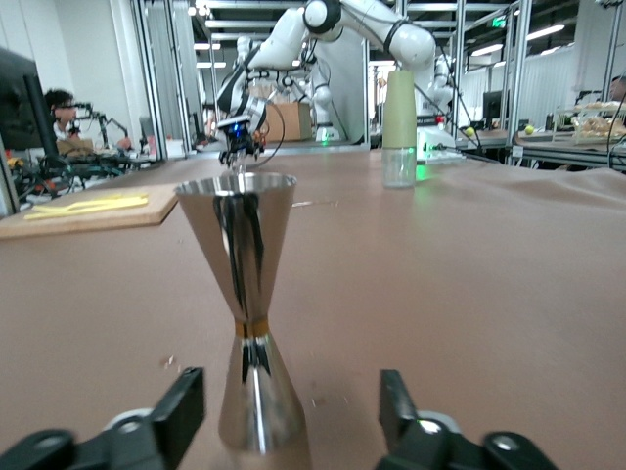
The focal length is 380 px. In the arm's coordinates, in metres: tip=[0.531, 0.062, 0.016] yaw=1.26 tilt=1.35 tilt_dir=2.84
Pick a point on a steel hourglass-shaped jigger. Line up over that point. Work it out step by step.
Steel hourglass-shaped jigger: pixel (245, 295)
Where the gripper would land: (292, 382)
Offset right in the picture ≈ -0.014 m
Offset up in the picture ≈ -0.006 m (measured in the arm's xy plane; from this camera angle, the point appears above the landing spot)
Picture right, in the arm's axes = (cos(yaw), sin(yaw)) = (cos(1.26), sin(1.26)) = (0.306, 0.952)
Picture up, in the arm's axes = (-sin(yaw), cos(yaw)) = (-0.952, 0.306)
Move = offset right × picture right + offset up × picture up = -0.014 × (0.306, 0.952) + (-0.006) × (-0.952, 0.306) = (0.001, -0.015) m
Goal = tip + move = (0.531, 0.062) + (0.001, -0.015) = (0.532, 0.047) m
Length of the move = √(0.001² + (-0.015)²) = 0.015 m
Lined up already (within 0.02 m)? 0.015 < 0.02, so yes
